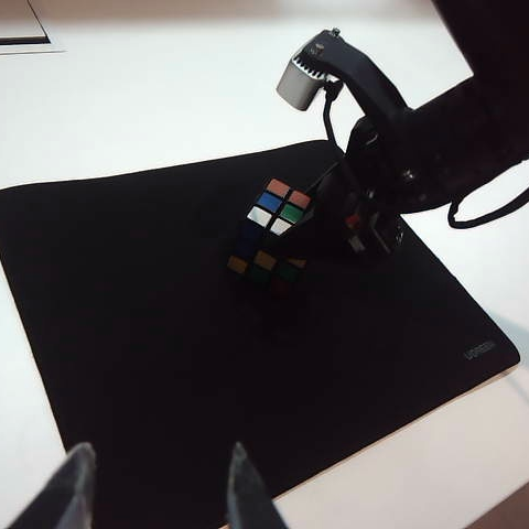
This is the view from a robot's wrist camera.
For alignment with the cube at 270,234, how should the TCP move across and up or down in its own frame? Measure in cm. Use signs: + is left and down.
(-5.1, 7.7)
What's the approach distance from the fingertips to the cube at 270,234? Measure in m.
0.265
